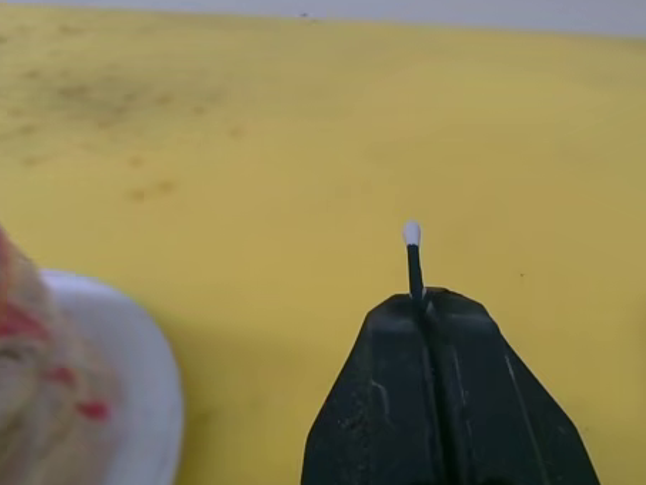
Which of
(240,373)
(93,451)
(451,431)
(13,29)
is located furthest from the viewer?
(13,29)

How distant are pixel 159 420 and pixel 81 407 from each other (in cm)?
1.7

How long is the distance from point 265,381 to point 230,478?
0.026 metres

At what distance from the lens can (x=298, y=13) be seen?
1.191 feet

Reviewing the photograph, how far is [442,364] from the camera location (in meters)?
0.071

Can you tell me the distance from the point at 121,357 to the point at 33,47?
24.8 cm

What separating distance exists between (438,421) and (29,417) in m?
0.076

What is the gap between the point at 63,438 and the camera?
0.362 feet

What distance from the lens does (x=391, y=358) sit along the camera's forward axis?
72 millimetres

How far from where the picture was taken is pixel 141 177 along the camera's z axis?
0.735ft

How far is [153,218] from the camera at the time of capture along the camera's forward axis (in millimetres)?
205

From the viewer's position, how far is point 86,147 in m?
0.242

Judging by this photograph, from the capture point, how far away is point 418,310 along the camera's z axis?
0.082 m

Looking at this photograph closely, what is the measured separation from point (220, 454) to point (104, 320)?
0.048 meters

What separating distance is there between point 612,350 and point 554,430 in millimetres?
98

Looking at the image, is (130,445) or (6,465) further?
(130,445)

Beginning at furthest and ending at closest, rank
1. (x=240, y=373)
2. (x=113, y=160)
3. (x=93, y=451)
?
(x=113, y=160) → (x=240, y=373) → (x=93, y=451)

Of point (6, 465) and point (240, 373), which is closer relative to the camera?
point (6, 465)

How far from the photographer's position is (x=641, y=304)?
0.155 meters

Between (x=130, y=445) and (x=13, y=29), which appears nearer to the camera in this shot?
(x=130, y=445)

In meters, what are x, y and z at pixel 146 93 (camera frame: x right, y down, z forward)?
(-0.084, -0.071, 0.273)

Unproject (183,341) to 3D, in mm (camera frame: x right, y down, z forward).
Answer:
(-40, 28, 160)

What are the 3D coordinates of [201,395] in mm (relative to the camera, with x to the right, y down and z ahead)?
(-32, 40, 148)
